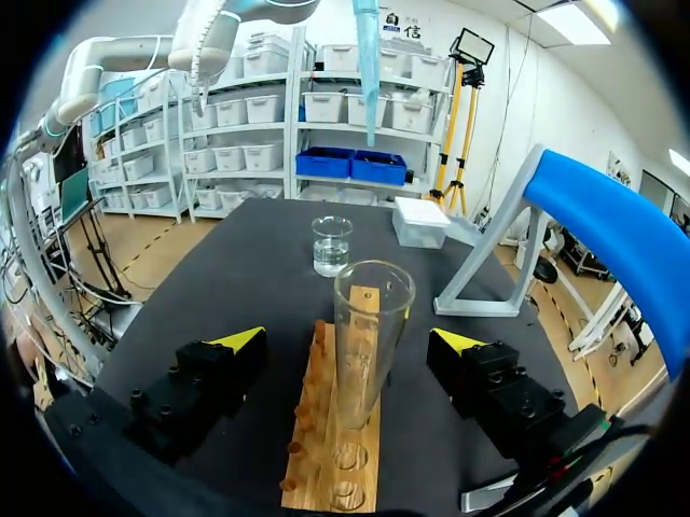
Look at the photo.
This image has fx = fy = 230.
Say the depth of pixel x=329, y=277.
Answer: Looks like 14.7 inches.
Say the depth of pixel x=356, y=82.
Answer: Looks like 61.5 inches.
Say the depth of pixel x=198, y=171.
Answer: Looks like 68.2 inches.
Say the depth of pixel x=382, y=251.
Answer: Looks like 17.9 inches.
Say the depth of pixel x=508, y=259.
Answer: Looks like 77.3 inches.
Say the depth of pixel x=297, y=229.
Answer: Looks like 19.7 inches.
